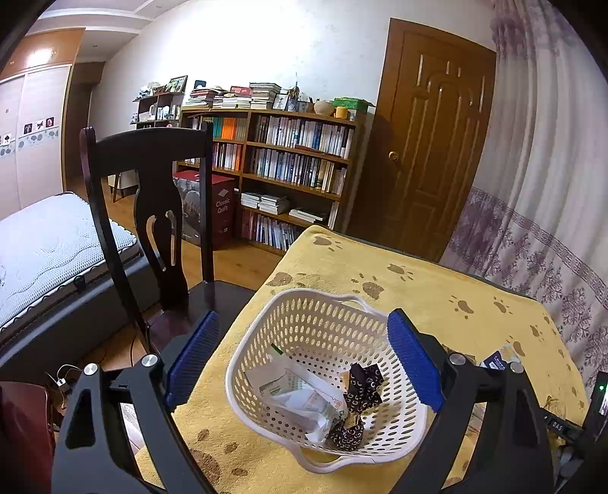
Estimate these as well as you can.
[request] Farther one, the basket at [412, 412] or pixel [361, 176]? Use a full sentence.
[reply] Of the two, the basket at [412, 412] and pixel [361, 176], the farther is pixel [361, 176].
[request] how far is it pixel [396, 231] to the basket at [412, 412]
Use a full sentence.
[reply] The straight-line distance between pixel [396, 231] and the basket at [412, 412] is 169.0 centimetres.
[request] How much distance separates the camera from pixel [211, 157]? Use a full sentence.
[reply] In camera coordinates, pixel [211, 157] has a depth of 64.6 centimetres.
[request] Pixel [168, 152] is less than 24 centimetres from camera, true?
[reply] nope
